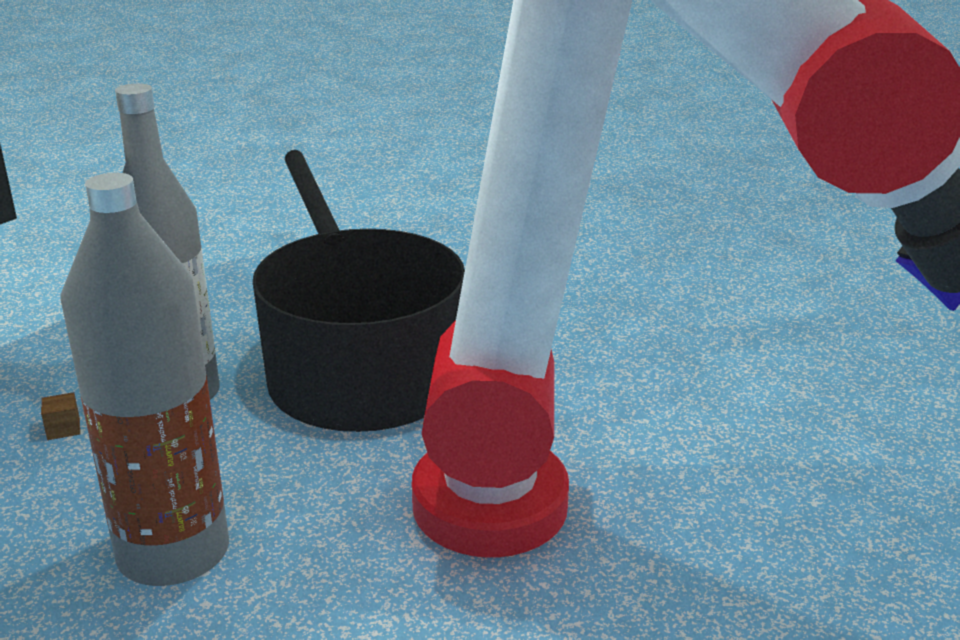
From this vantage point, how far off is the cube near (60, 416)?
982mm.
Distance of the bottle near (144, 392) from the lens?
743mm.
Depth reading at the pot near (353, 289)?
1145mm.
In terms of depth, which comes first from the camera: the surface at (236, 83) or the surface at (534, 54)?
The surface at (534, 54).
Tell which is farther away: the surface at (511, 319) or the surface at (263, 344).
The surface at (263, 344).
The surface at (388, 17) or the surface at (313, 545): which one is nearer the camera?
The surface at (313, 545).
